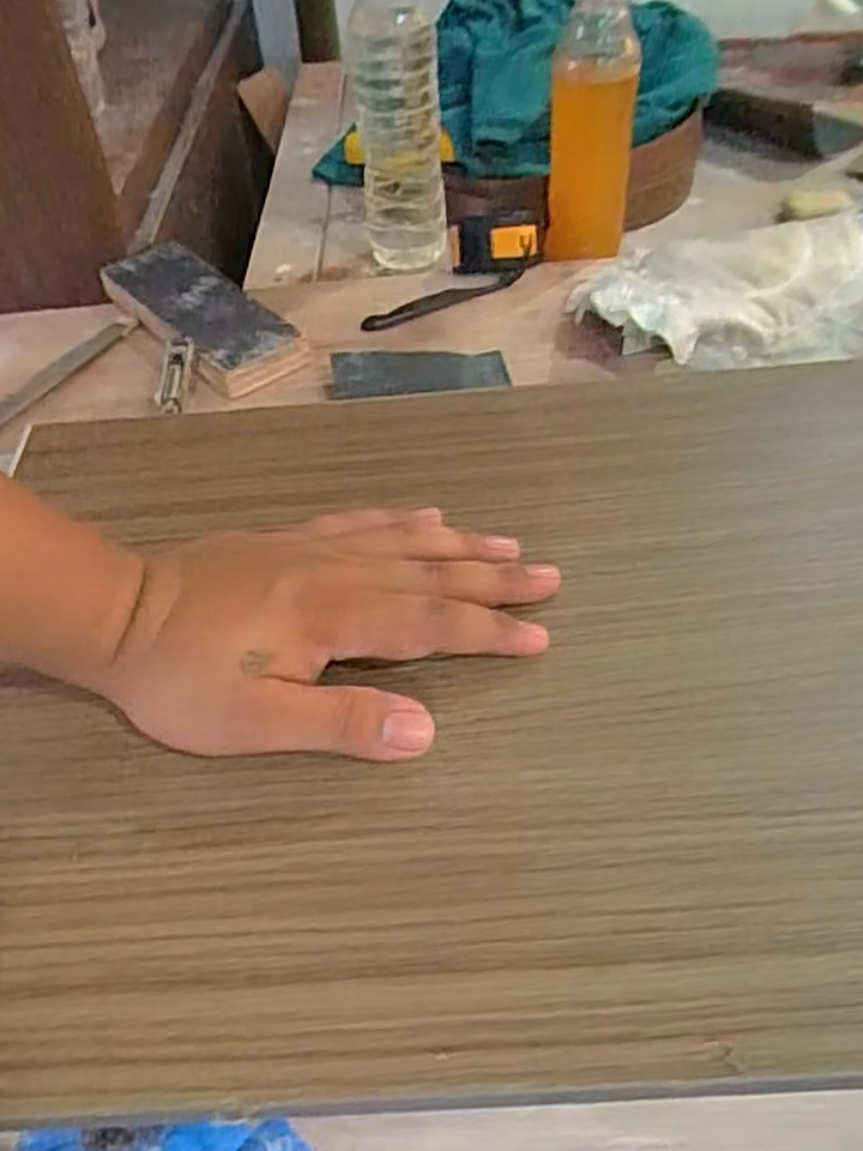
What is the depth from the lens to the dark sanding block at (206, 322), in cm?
55.2
